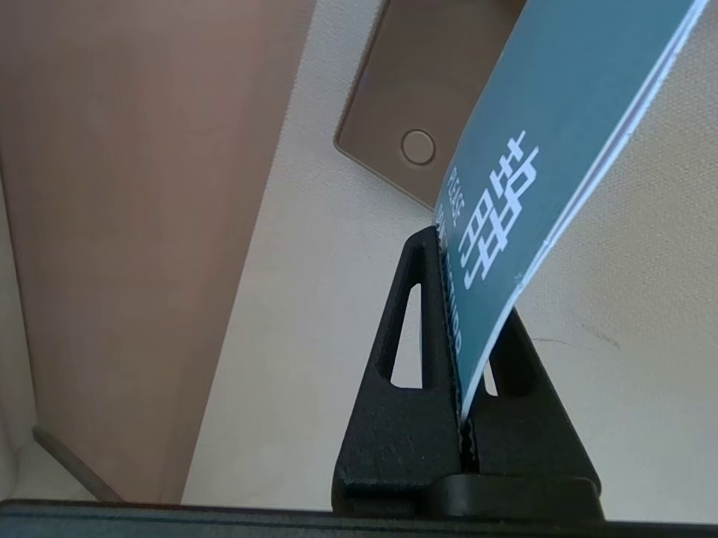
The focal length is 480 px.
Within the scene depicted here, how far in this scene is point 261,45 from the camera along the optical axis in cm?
27.9

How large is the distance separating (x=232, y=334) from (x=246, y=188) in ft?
0.344

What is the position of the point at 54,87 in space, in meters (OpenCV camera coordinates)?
(-0.244, -0.146, 0.404)

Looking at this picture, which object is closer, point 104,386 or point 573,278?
point 573,278

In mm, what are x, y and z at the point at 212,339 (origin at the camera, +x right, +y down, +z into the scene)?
(-130, 63, 441)

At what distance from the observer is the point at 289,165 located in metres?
0.262

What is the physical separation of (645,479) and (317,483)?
24.7 cm

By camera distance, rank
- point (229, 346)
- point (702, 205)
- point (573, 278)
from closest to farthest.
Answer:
point (702, 205)
point (573, 278)
point (229, 346)

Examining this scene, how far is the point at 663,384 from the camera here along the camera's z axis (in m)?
0.206

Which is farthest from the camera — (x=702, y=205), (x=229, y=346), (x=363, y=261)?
(x=229, y=346)

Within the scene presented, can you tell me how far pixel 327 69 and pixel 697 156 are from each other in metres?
0.158

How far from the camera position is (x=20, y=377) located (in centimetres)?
67.9

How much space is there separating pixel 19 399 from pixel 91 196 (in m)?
0.428

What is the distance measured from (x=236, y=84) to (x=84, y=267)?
311mm

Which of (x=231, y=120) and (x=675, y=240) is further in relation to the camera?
(x=231, y=120)

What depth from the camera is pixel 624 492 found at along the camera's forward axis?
24.3 cm

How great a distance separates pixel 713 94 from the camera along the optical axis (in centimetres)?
15.2

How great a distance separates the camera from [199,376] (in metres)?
0.482

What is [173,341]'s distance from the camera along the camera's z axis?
47.9 centimetres

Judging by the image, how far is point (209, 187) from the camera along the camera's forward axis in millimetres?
356

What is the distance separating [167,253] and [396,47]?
30.0cm

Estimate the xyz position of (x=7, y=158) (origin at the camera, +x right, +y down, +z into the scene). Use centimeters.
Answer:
(-34.1, -10.7, 49.2)

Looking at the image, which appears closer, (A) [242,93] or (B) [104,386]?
(A) [242,93]
